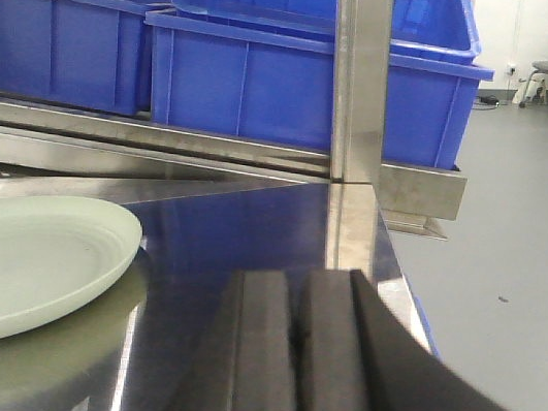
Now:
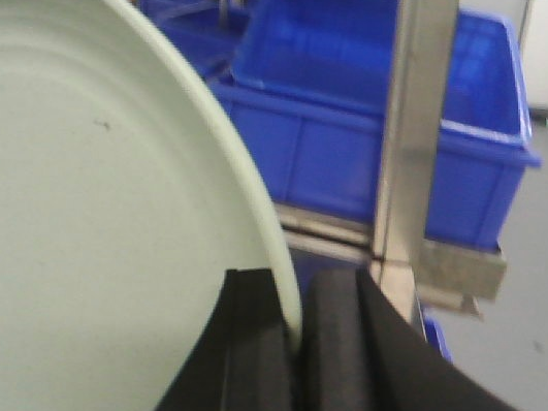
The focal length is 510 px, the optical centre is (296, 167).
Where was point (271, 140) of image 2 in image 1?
[220, 71]
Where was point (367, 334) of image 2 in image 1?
on the gripper
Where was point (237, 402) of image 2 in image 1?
on the gripper
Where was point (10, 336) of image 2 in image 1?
out of view
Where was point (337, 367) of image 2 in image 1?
on the gripper
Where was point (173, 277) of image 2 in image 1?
out of view
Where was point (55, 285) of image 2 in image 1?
out of view
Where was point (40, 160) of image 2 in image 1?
out of view
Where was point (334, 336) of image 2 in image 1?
on the gripper
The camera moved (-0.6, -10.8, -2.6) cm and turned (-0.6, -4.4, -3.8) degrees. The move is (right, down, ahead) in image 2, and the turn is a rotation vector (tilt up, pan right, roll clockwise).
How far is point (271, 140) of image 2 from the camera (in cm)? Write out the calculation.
Match in image 1: (220, 71)
Lens distortion: small
Without the rotation = (220, 71) rotated by (0.6, 4.4, 3.8) degrees = (266, 63)
Parallax in y = 63 - 140 = -77 px
Pixels from centre = 63 - 167 = -104 px
Depth = (focal length × move down - pixels from centre × move ahead) / parallax = (510 × (-10.8) - (-104) × (-2.6)) / (-77) = (-5508 - 270.4) / (-77) = -5778.4 / (-77) = 75.0 cm
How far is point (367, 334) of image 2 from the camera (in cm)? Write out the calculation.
Match in image 1: it moves with the camera, so can't triangulate
Estimated depth ≈ 9.1 cm
